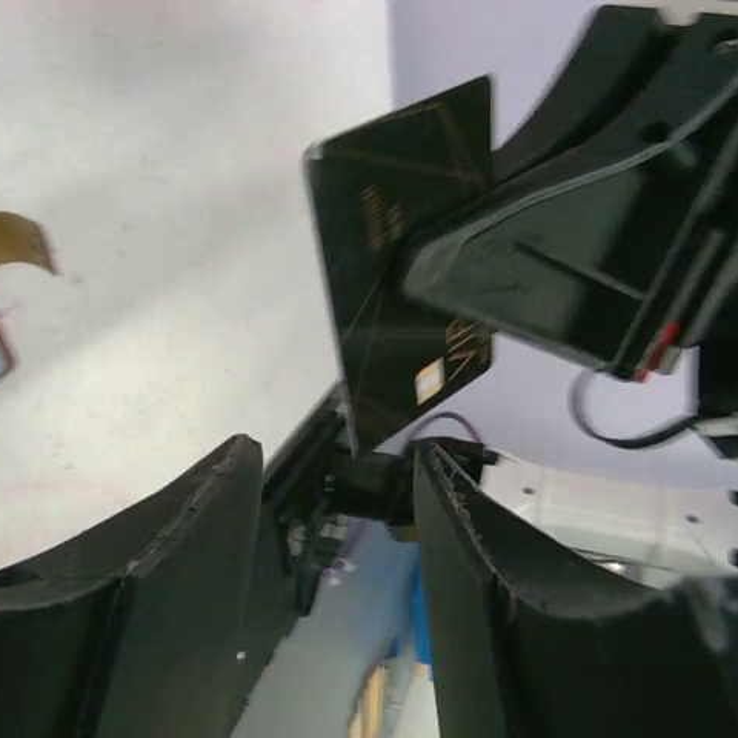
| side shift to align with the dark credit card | 1.5 cm to the right |
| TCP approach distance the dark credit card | 4.9 cm |
